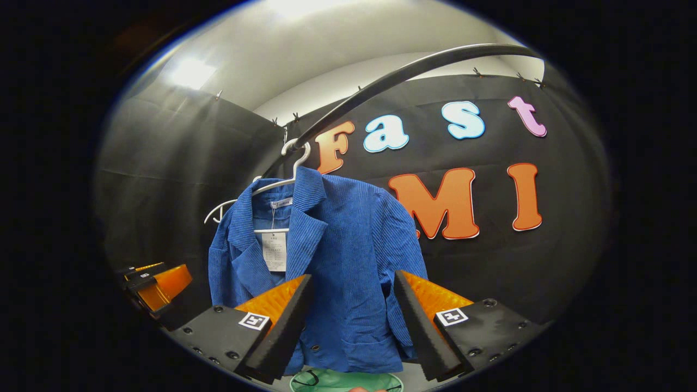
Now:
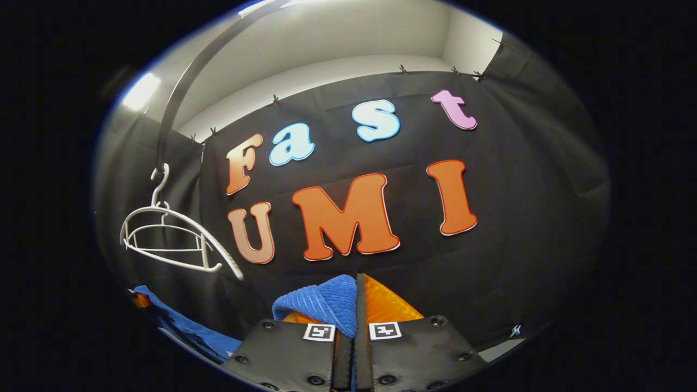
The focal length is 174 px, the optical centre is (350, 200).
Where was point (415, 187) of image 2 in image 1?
[497, 184]
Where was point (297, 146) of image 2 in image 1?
[391, 136]
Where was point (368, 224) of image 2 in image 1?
[456, 212]
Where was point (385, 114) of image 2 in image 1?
[470, 115]
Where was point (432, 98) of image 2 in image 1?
[509, 103]
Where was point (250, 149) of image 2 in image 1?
[342, 135]
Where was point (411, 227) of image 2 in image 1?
[490, 219]
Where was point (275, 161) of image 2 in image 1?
[370, 148]
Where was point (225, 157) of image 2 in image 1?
[313, 140]
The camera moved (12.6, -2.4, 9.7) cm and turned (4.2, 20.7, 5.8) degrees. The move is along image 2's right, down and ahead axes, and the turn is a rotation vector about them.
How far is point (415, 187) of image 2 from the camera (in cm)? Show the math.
In image 1: (497, 184)
Lens distortion: too large to triangulate
Depth by eye ≈ 58.8 cm
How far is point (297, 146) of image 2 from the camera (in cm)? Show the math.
In image 1: (391, 136)
Lens distortion: too large to triangulate
Depth by eye ≈ 74.8 cm
